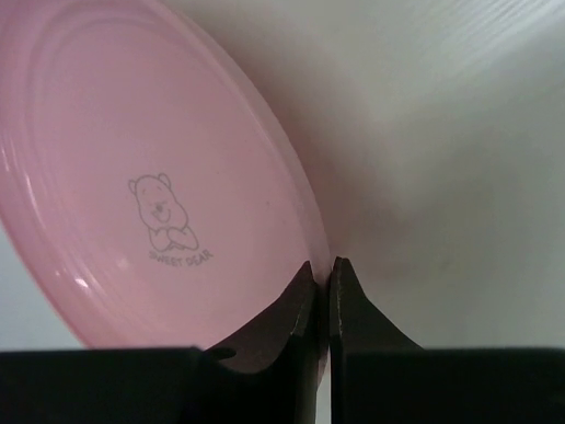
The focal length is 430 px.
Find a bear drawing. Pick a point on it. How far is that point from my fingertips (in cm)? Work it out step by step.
Where the fingertips would meet: at (328, 268), depth ≈ 14.9 cm
Bear drawing: at (164, 217), depth ≈ 19.2 cm
Ahead = object depth - fingertip depth = 19.2 - 14.9 = 4.3 cm
Right of the fingertips ≈ -7.4 cm
Down from the fingertips ≈ -1.7 cm
Distance = sqrt(ahead^2 + right^2 + down^2) = sqrt(4.3^2 + (-7.4)^2 + (-1.7)^2) = 8.7 cm
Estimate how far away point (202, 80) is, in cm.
15.3
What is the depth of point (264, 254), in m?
0.17
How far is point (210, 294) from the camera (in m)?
0.20
